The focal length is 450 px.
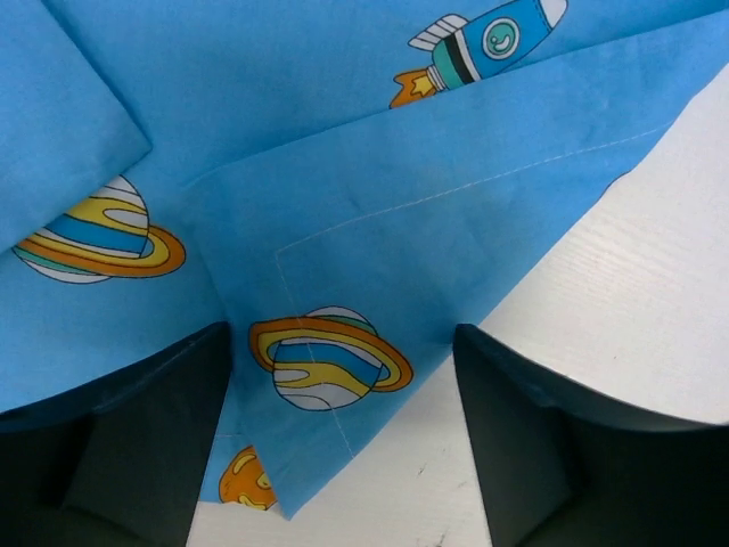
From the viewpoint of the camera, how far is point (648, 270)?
0.171 m

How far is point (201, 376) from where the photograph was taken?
0.391 feet

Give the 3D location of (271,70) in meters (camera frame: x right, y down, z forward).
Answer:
(-0.025, -0.060, 0.125)

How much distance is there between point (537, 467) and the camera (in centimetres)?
8.0

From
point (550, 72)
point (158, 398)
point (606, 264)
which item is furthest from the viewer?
point (606, 264)

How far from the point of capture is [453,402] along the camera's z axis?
0.572 ft

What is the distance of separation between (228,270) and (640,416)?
11.5 cm

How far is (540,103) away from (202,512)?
190 millimetres

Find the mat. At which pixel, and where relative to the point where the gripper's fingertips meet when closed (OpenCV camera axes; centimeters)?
(330, 365), offset (-0.5, 1.2, 0.6)

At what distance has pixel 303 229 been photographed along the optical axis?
0.140m

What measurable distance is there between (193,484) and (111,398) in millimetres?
44

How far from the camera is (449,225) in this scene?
0.145m

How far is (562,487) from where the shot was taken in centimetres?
7.0

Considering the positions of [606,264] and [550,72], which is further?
[606,264]

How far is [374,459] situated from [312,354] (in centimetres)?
5.6

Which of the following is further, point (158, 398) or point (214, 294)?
point (214, 294)

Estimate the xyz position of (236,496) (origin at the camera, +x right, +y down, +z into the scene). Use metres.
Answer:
(-0.048, 0.083, 0.170)

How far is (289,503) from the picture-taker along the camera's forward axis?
0.175 m
